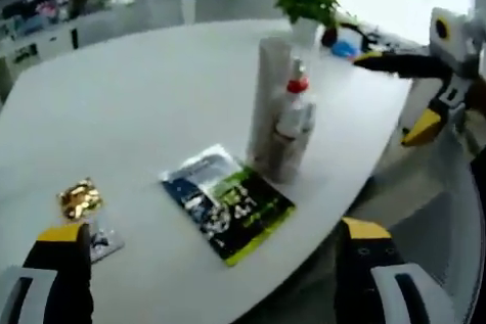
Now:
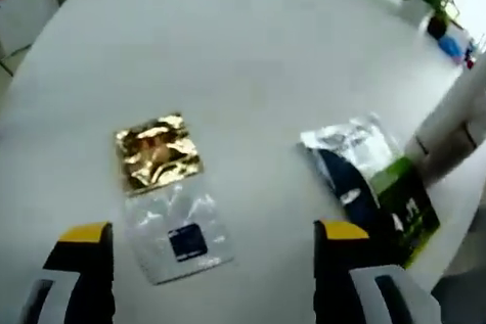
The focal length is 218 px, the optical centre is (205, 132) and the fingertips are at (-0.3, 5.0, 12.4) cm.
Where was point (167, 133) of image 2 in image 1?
[84, 190]
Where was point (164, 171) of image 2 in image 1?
[84, 210]
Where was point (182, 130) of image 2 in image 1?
[92, 186]
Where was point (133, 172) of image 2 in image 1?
[69, 213]
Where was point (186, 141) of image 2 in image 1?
[95, 192]
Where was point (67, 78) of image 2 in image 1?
[22, 164]
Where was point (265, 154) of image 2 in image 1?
[139, 190]
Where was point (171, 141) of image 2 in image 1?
[87, 193]
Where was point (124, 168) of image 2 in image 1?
[64, 212]
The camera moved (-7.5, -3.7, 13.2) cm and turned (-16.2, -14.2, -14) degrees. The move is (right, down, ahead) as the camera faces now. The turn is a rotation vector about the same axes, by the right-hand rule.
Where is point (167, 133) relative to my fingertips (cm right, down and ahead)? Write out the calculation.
Match in image 1: (84, 190)
Lens distortion: too large to triangulate
Depth ≈ 18.2 cm
Right of the camera = (x - centre x) × depth / focal length = (167 - 205) × 18.2 / 218 = -3.2 cm
Down from the camera = (y - centre y) × depth / focal length = (133 - 132) × 18.2 / 218 = 0.1 cm
From the fingertips = (right, down, depth) - fingertips = (-3.2, 0.1, 18.2) - (-0.3, 5.0, 12.4) = (-2.9, -4.9, 5.8) cm
Between the fingers? no
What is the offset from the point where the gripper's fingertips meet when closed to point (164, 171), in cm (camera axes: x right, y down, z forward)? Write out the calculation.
Match in image 1: (84, 210)
Lens distortion: too large to triangulate
Depth ≈ 16.1 cm
Right of the camera = (x - centre x) × depth / focal length = (164 - 205) × 16.1 / 218 = -3.0 cm
Down from the camera = (y - centre y) × depth / focal length = (171 - 132) × 16.1 / 218 = 2.9 cm
From the fingertips = (right, down, depth) - fingertips = (-3.0, 2.9, 16.1) - (-0.3, 5.0, 12.4) = (-2.7, -2.1, 3.7) cm
Between the fingers? no
